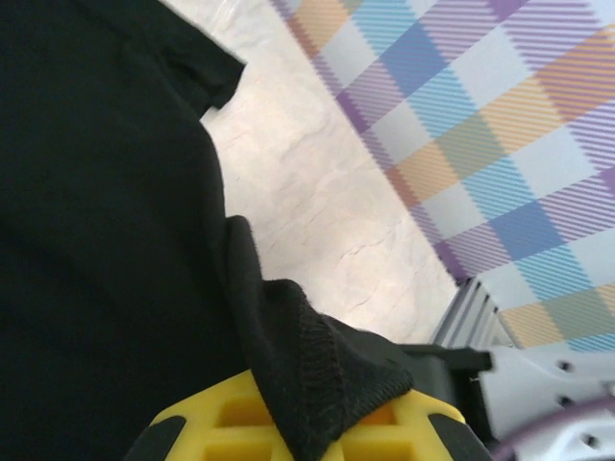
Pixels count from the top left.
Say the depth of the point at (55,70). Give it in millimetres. About 345 millimetres.
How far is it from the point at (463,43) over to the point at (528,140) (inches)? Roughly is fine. It's about 7 inches.
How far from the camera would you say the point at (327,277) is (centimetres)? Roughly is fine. The point at (327,277) sits about 48 centimetres away.
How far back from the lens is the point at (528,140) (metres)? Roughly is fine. Approximately 0.58 metres.
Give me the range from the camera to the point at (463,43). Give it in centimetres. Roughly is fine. The camera is 58 centimetres from the point at (463,43).
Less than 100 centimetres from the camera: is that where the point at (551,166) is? Yes
